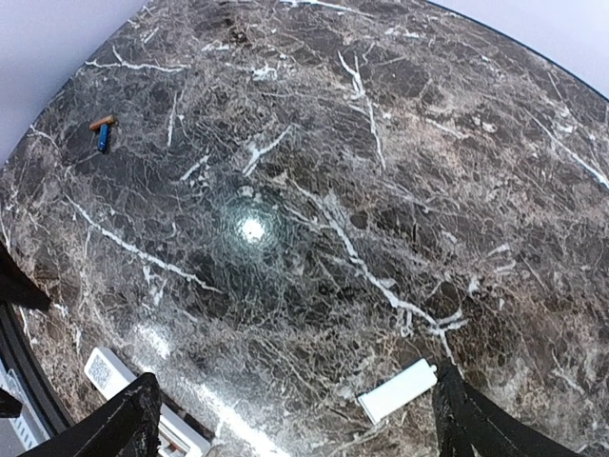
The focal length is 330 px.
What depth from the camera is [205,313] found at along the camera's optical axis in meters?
0.280

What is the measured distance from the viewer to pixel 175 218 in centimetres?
31.8

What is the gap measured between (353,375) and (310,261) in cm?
10.3

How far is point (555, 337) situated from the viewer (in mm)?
212

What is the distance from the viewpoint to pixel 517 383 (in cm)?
20.9

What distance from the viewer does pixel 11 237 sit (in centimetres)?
37.4

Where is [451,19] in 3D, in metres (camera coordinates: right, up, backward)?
(0.210, 0.282, -0.341)

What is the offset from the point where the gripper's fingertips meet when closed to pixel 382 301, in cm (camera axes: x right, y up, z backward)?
(7.0, -0.7, -16.2)

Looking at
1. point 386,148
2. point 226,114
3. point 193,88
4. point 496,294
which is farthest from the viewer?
point 193,88

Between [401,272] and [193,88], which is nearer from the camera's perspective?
[401,272]

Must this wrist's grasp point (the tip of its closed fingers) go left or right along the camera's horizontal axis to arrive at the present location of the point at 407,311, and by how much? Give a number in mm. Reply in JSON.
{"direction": "right", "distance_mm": 91}

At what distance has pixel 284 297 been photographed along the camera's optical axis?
0.891ft

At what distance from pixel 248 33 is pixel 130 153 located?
0.745 feet

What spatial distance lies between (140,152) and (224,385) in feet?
0.917

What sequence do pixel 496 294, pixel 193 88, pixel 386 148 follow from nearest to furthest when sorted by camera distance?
pixel 496 294
pixel 386 148
pixel 193 88

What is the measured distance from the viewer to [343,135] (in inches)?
12.22

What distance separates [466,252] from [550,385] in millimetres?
146

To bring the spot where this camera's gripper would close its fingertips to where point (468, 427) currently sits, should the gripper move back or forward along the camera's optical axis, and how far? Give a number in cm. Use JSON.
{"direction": "back", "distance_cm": 2.5}

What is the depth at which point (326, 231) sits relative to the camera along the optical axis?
28.3 centimetres

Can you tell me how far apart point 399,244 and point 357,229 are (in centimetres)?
3.8

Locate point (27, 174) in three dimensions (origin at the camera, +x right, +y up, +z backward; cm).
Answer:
(-44.7, 9.1, -41.0)

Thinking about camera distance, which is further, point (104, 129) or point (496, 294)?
point (104, 129)

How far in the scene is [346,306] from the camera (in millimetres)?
260

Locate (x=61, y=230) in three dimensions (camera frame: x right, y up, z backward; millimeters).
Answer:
(-305, -2, -350)

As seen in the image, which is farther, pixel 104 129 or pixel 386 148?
pixel 104 129

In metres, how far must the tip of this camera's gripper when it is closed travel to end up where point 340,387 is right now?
0.168

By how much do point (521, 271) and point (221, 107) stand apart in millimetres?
356
